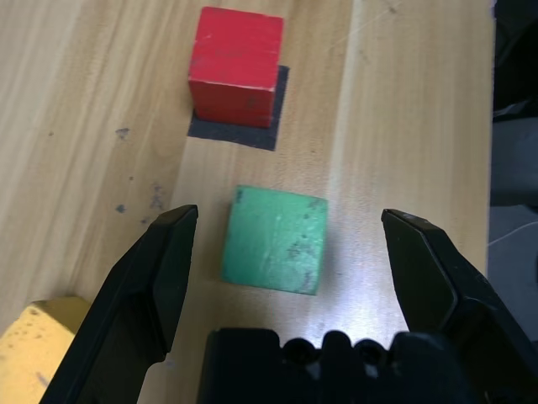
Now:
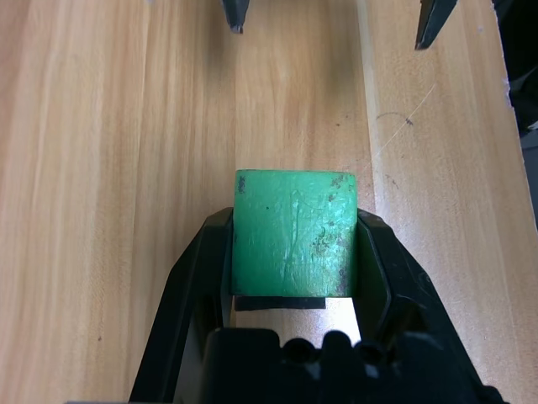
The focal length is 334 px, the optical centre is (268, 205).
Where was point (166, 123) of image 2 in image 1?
out of view
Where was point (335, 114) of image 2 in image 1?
out of view
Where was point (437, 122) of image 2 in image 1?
[419, 16]
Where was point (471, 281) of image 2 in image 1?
[418, 157]
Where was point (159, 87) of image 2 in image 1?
out of view
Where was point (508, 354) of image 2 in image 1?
hidden
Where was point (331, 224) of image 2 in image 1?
moved
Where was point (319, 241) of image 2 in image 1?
moved
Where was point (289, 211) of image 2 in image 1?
moved
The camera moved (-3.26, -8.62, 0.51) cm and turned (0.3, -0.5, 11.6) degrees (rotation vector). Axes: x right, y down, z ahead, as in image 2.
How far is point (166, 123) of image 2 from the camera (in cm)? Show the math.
Match in image 1: out of view, so can't triangulate
Depth ≈ 20.9 cm
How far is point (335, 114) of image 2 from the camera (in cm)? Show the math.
Match in image 1: out of view, so can't triangulate
Depth ≈ 20.9 cm
